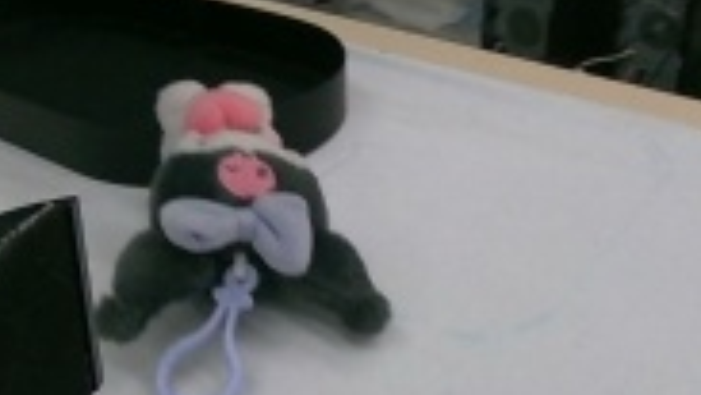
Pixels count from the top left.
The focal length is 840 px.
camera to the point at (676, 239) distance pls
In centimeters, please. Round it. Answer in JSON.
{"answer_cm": 32}

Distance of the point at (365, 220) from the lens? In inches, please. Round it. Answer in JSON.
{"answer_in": 13}

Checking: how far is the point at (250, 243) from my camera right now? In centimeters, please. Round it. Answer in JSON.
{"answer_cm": 27}

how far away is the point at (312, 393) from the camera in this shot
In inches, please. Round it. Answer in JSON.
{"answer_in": 10}

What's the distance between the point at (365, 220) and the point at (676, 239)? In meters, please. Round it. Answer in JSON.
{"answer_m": 0.12}

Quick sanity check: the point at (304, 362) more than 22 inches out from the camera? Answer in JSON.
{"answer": false}

